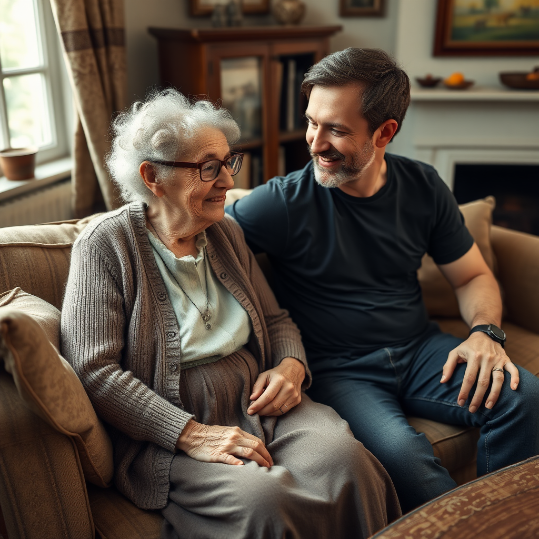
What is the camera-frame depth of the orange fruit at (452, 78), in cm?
320.3
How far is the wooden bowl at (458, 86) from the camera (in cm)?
322.9
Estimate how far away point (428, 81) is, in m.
3.256
